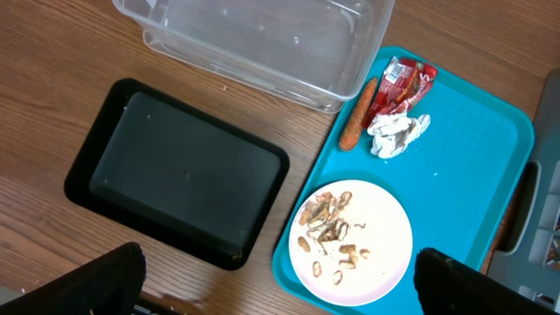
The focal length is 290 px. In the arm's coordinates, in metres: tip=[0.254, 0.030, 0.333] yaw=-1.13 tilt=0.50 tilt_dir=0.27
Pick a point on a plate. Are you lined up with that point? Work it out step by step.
Plate: at (368, 281)
Spot straight below the gripper: (259, 188)
Gap right in the image ≈ 0.167 m
Gap up in the image ≈ -0.142 m
Image right, in the arm's axes = (cos(yaw), sin(yaw)) = (cos(-1.13), sin(-1.13)) = (0.427, -0.904)
Image up, in the arm's axes = (-sin(yaw), cos(yaw)) = (0.904, 0.427)
Move = gap right × image right + gap up × image up = 0.167 × (0.427, -0.904) + (-0.142) × (0.904, 0.427) = (-0.057, -0.212) m
New position = tip + move = (0.254, 0.030) + (-0.057, -0.212) = (0.197, -0.182) m
Length of the move = √((-0.057)² + (-0.212)²) = 0.220 m
Lined up (within 0.02 m)? 0.220 ≥ 0.02, so no
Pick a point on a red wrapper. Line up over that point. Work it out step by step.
Red wrapper: at (409, 75)
Spot straight below the gripper: (259, 188)
Gap right in the image ≈ 0.227 m
Gap up in the image ≈ 0.175 m
Image right, in the arm's axes = (cos(yaw), sin(yaw)) = (cos(-1.13), sin(-1.13)) = (0.427, -0.904)
Image up, in the arm's axes = (-sin(yaw), cos(yaw)) = (0.904, 0.427)
Move = gap right × image right + gap up × image up = 0.227 × (0.427, -0.904) + 0.175 × (0.904, 0.427) = (0.255, -0.130) m
New position = tip + move = (0.254, 0.030) + (0.255, -0.130) = (0.509, -0.100) m
Length of the move = √(0.255² + (-0.130)²) = 0.286 m
Lined up before moving (within 0.02 m)? 0.286 ≥ 0.02, so no
